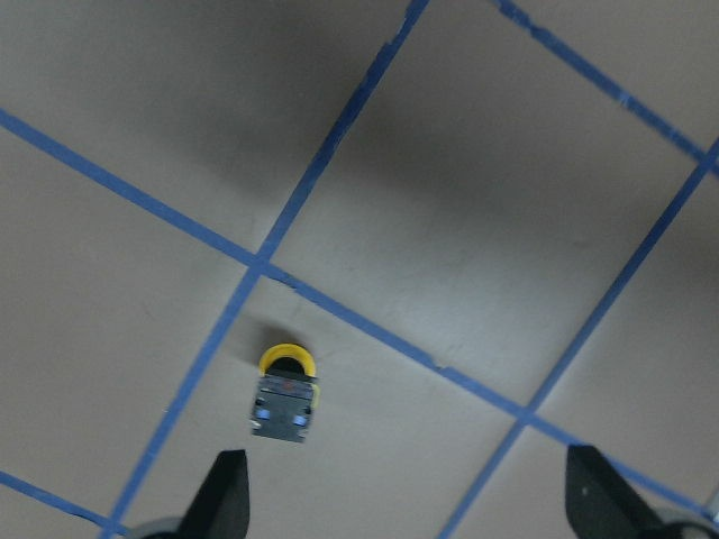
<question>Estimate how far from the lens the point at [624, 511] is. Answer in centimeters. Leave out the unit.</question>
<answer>11.0</answer>
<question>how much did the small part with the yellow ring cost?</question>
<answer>Can't tell its price from a photo.</answer>
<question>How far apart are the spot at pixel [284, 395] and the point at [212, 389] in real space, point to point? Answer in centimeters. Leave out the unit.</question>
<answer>7.8</answer>
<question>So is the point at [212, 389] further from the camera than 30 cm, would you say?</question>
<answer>Yep.</answer>
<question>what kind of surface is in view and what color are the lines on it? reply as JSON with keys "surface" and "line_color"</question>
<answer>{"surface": "flat, plain grey", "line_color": "blue"}</answer>
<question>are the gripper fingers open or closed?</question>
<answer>open, spread apart</answer>
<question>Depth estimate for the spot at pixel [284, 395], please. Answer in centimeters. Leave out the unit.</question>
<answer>35.2</answer>
